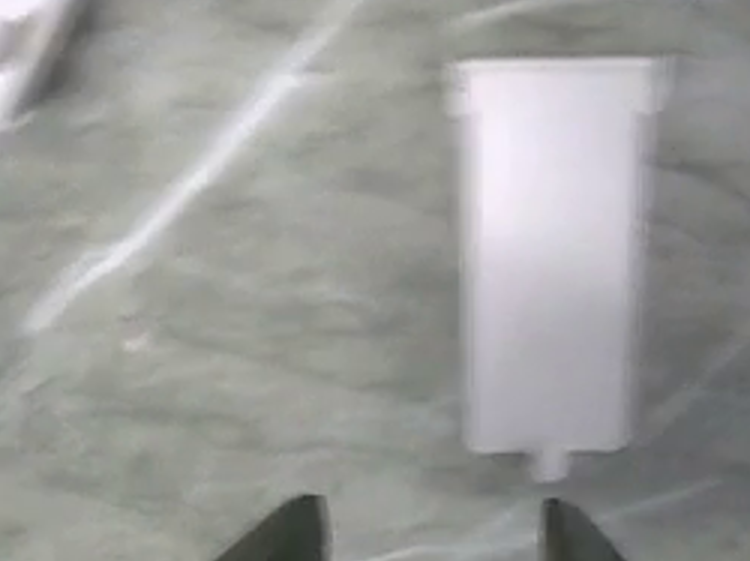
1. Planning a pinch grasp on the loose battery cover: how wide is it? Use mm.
27mm
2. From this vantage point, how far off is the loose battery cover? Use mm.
170mm
